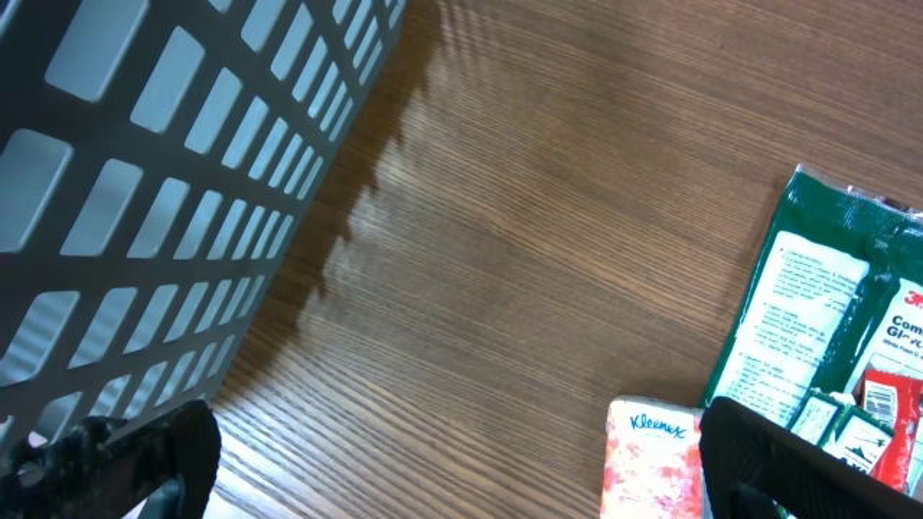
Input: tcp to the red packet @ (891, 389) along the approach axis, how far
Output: 13.7 centimetres
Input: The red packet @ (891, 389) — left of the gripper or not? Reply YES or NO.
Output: NO
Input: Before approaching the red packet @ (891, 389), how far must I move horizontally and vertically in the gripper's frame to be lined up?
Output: 24.8 centimetres right and 11.2 centimetres down
